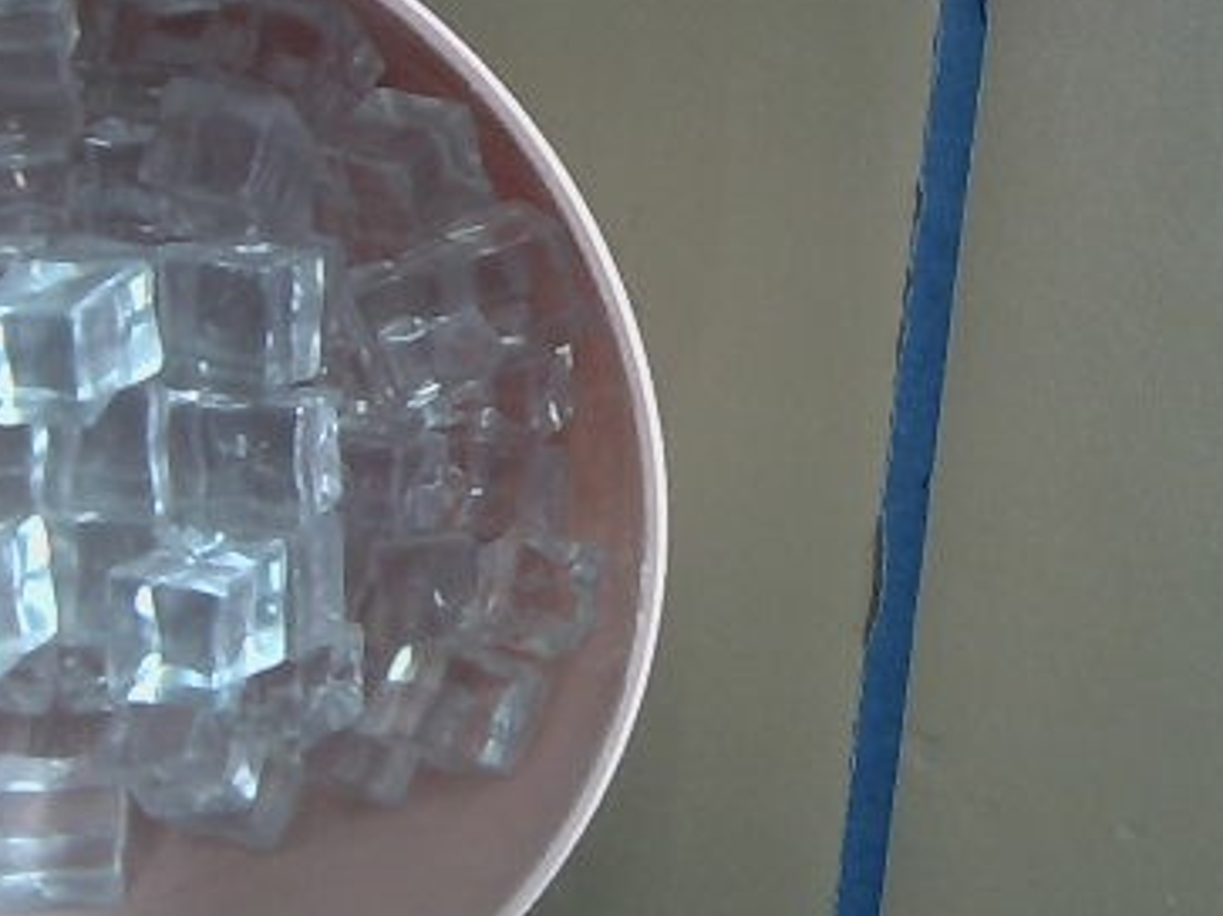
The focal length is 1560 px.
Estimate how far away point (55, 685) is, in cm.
28.5
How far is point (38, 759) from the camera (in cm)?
29.4
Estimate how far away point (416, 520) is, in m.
0.284
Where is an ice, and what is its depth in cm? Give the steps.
Position in the image: (65, 331)
Edges: (47, 262), (61, 413)
Size in the image = √((61 - 47)² + (413 - 262)²) = 152 px
True size ≈ 2.7 cm
Distance = focal length · true size / size in the image = 1560 · 2.7 / 152 = 27.7 cm
